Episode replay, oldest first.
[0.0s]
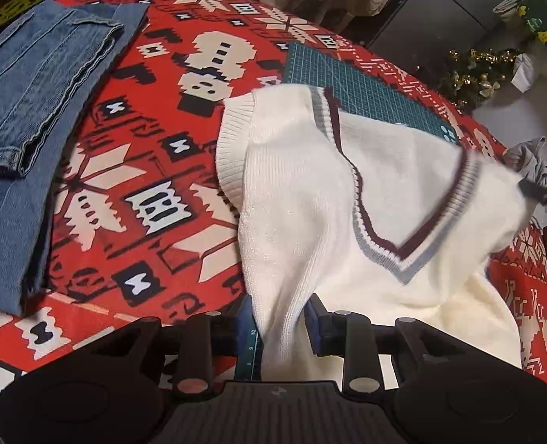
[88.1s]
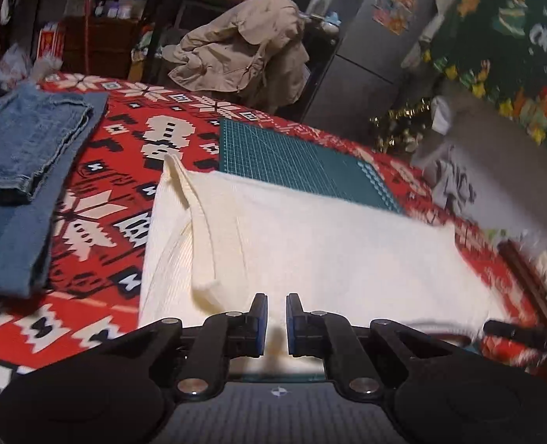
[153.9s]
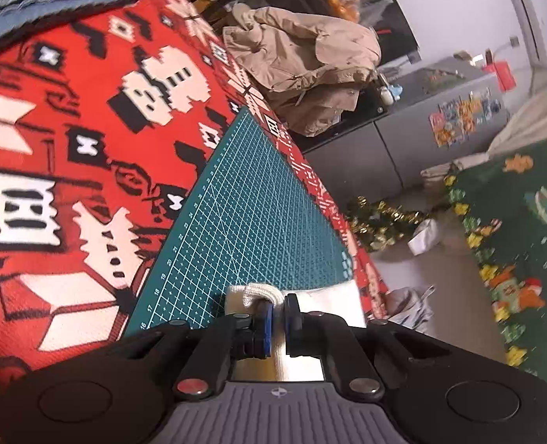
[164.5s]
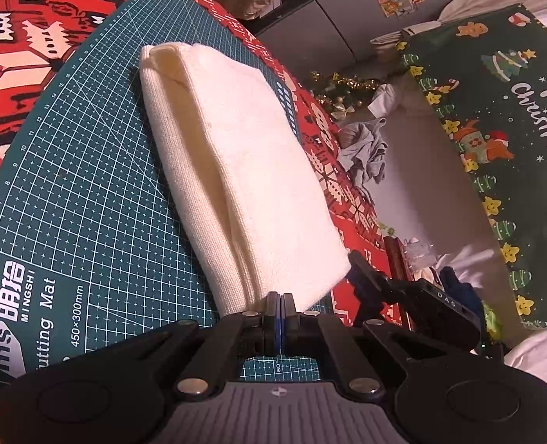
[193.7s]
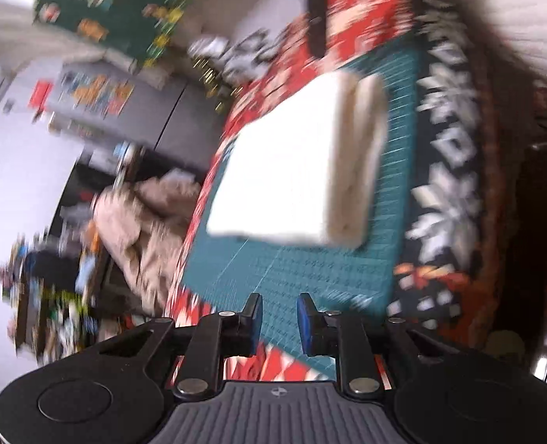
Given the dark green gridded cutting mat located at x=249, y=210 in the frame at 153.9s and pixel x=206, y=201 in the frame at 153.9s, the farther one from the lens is the dark green gridded cutting mat located at x=249, y=210 in the frame at 153.9s.
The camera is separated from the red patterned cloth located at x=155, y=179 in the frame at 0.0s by 7 in.
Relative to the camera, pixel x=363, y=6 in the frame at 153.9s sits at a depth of 47 in.
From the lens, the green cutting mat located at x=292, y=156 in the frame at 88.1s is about 17 in away.
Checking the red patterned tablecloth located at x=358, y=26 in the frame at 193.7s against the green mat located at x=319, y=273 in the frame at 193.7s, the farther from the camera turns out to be the red patterned tablecloth.
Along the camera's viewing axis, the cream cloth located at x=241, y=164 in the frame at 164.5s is 7 in out.
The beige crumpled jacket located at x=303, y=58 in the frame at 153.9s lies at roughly 33 in from the camera.
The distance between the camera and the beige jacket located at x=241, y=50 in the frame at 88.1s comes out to 37 in.
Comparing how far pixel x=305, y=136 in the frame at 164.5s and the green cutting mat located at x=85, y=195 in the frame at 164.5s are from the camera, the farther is pixel x=305, y=136 in the frame at 164.5s.
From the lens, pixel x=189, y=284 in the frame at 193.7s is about 19 in away.
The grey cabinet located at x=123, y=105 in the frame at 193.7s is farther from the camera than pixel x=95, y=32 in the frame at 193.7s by 15 in.
